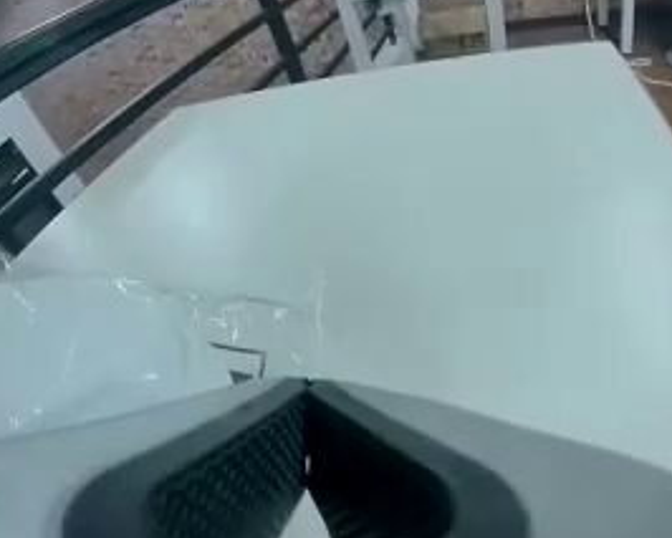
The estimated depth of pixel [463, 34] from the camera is 195.1cm.
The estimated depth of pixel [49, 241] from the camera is 36.0cm.
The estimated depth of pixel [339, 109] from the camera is 35.2cm.
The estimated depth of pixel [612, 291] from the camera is 16.1cm.
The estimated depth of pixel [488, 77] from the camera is 30.9cm.
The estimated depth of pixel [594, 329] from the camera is 15.4cm.
